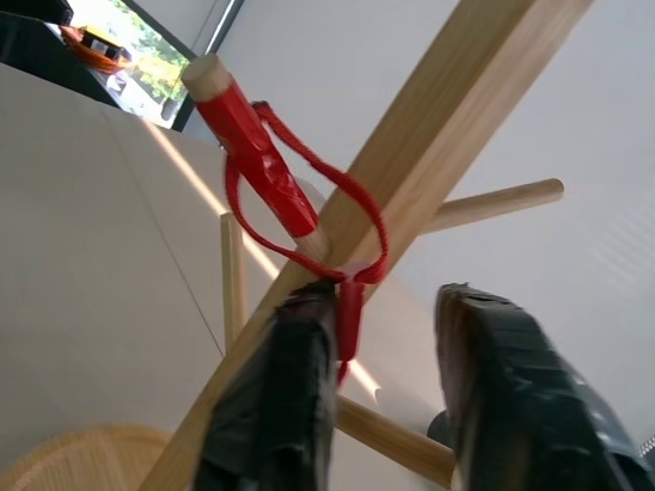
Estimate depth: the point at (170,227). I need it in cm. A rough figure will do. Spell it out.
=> forty-five centimetres
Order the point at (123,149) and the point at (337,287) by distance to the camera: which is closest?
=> the point at (337,287)
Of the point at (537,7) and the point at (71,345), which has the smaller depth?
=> the point at (537,7)
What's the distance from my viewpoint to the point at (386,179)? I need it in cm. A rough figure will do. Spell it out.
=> twelve centimetres
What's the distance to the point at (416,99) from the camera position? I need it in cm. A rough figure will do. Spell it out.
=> twelve centimetres
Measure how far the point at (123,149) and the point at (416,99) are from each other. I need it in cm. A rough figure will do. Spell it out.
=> forty-nine centimetres
